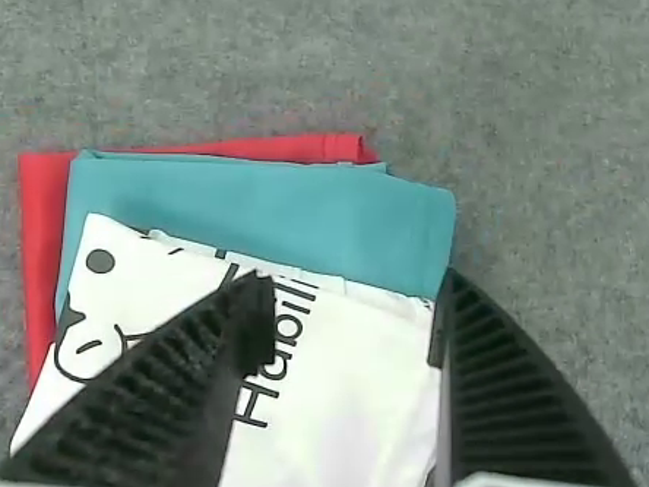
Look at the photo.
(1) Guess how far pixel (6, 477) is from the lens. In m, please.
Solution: I'd estimate 0.082 metres.
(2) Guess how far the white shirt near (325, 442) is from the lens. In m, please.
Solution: I'd estimate 0.275 metres.
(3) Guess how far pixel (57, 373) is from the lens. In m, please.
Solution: I'd estimate 0.257 metres.
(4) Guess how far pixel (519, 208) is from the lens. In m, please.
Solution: I'd estimate 0.361 metres.
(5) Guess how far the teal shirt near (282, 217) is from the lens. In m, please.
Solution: I'd estimate 0.290 metres.
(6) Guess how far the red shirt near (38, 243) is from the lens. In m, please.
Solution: I'd estimate 0.303 metres.
